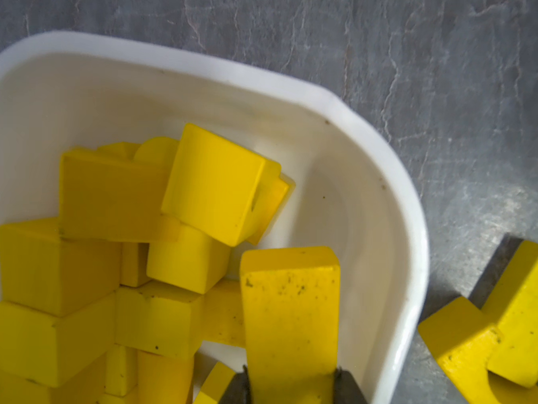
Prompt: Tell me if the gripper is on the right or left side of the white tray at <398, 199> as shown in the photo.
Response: Left

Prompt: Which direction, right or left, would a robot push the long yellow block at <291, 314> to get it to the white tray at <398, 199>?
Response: Right

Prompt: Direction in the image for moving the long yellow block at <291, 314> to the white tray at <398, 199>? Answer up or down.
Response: Up

